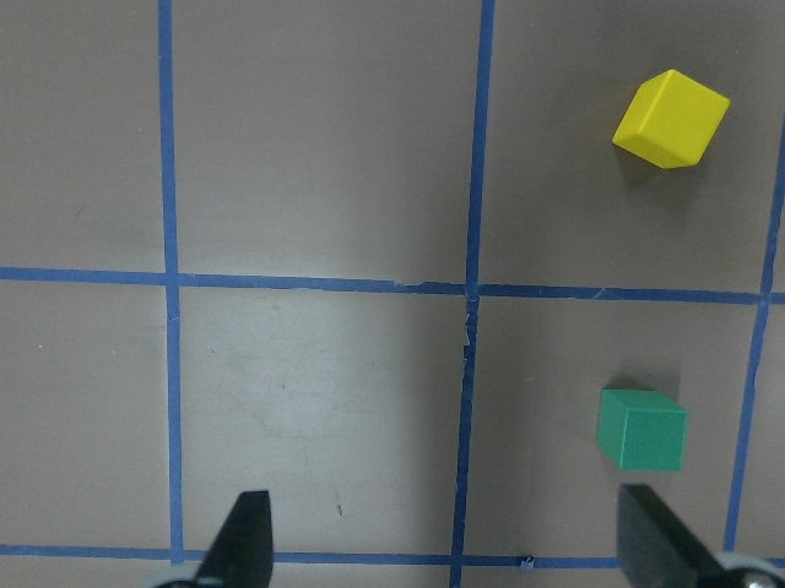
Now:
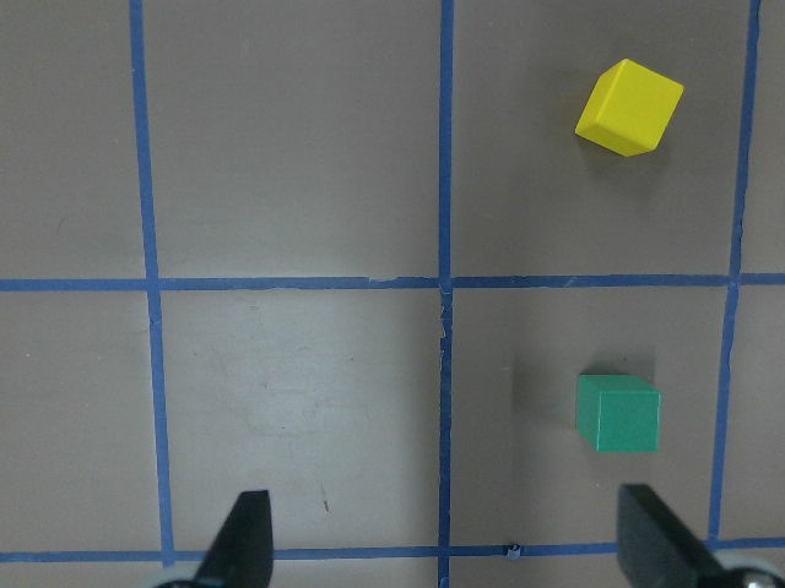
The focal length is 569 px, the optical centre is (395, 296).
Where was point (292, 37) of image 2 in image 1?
[327, 30]
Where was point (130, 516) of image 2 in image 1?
[140, 513]
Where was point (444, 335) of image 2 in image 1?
[468, 342]
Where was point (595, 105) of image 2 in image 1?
[637, 115]
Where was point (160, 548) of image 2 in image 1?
[169, 546]
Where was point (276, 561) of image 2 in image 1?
[283, 564]
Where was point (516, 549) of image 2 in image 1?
[530, 561]
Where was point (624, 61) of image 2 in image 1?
[671, 71]
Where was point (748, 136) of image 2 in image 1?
out of view
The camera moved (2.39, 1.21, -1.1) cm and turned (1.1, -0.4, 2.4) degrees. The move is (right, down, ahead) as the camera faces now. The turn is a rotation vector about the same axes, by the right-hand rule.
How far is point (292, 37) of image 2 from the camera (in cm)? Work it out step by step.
In image 1: (327, 30)
Lens distortion: small
Without the rotation = (327, 30) rotated by (-1.1, 0.4, -2.4) degrees = (321, 46)
Disparity in x = 321 - 292 = 29 px
Pixels from centre = 321 - 395 = -74 px
Depth = (focal length × move right - pixels from centre × move ahead) / disparity = (569 × 2.39 - (-74) × (-1.1)) / 29 = (1359.91 - 81.4) / 29 = 1278.51 / 29 = 44.1 cm
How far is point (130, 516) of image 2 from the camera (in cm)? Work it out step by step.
In image 1: (140, 513)
Lens distortion: small
Without the rotation = (140, 513) rotated by (-1.1, 0.4, -2.4) degrees = (152, 535)
Disparity in x = 152 - 130 = 22 px
Pixels from centre = 152 - 395 = -243 px
Depth = (focal length × move right - pixels from centre × move ahead) / disparity = (569 × 2.39 - (-243) × (-1.1)) / 22 = (1359.91 - 267.3) / 22 = 1092.61 / 22 = 49.7 cm
